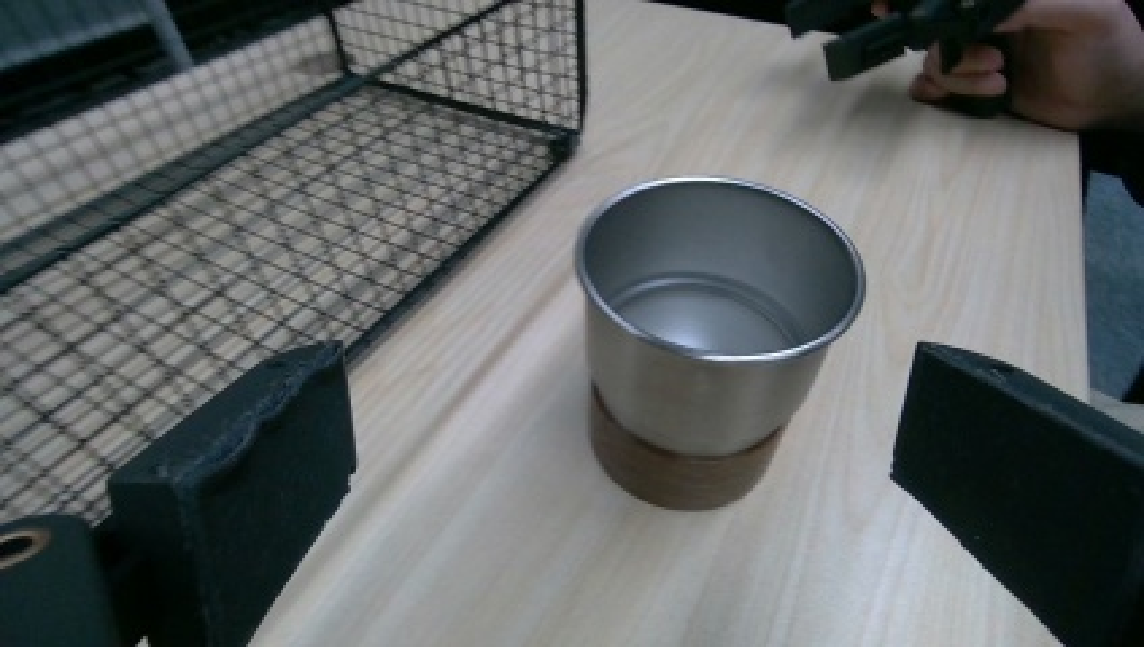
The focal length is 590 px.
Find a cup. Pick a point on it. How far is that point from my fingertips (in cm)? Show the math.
Where the fingertips would meet: at (622, 362), depth ≈ 11.4 cm
Cup: at (721, 273), depth ≈ 20.7 cm
Forward = object depth − fingertip depth = 20.7 − 11.4 = 9.3 cm
Right of the fingertips ≈ 4.3 cm
Down from the fingertips ≈ -2.5 cm
Total distance = √(forward² + right² + down²) = √(9.3² + 4.3² + (-2.5)²) = 10.5 cm
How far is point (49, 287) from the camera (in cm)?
28.2
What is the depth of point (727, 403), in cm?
14.9
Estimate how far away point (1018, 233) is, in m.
0.302
